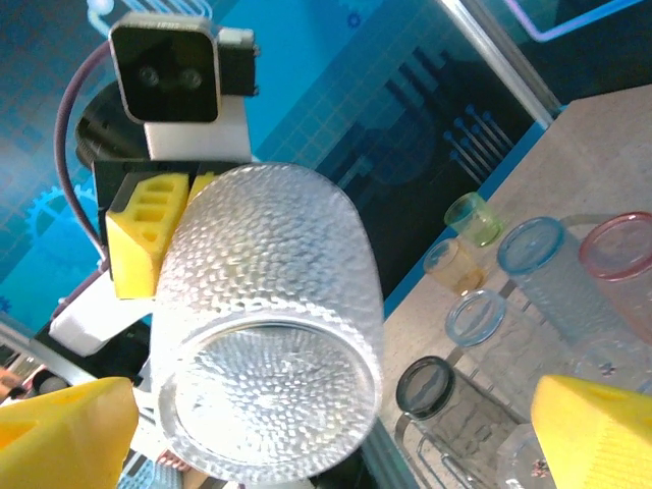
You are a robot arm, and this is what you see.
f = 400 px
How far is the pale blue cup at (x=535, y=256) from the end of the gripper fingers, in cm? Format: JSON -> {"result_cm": 32}
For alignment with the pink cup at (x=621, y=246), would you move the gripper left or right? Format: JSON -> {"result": "right"}
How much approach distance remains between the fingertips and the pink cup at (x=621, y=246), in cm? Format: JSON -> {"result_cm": 19}
